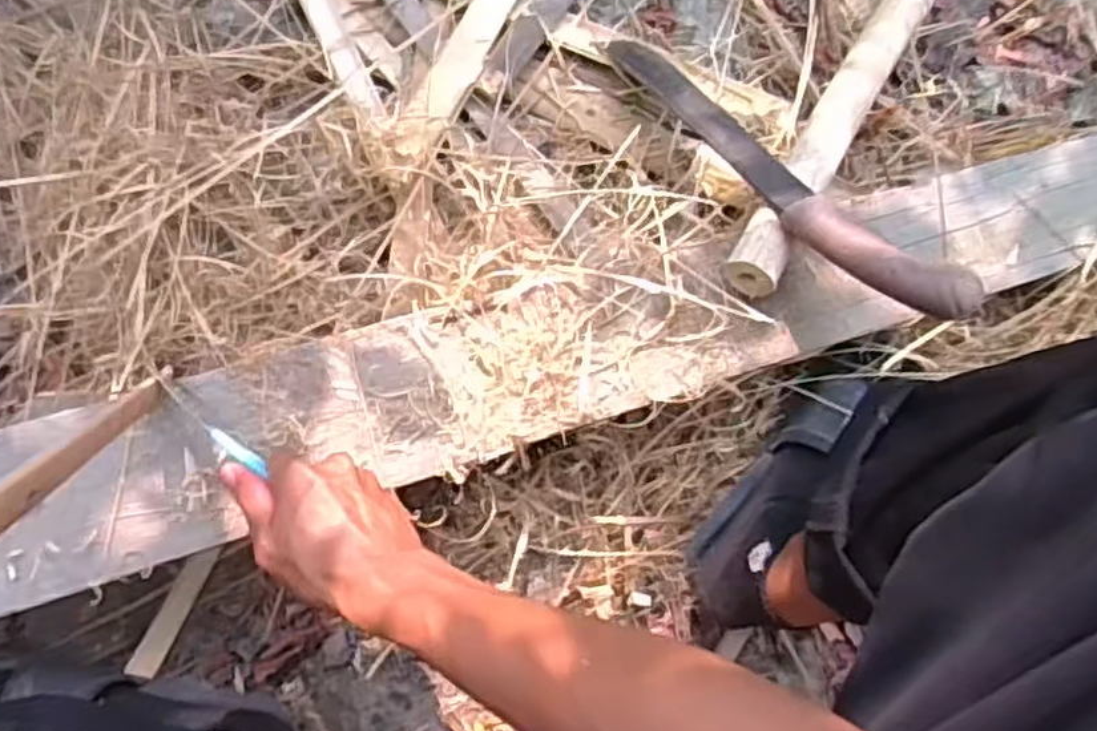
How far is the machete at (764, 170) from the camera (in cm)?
65.8
